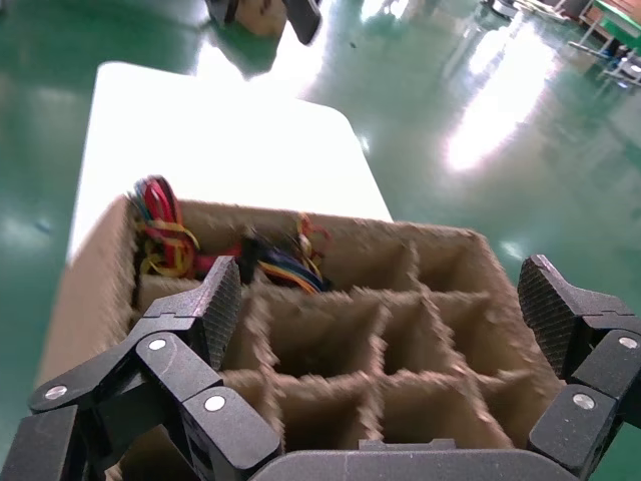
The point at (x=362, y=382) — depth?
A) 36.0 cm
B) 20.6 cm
A) 36.0 cm
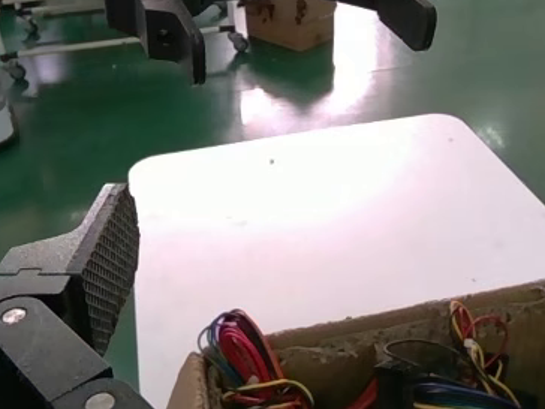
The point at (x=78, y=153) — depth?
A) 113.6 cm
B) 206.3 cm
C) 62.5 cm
B) 206.3 cm
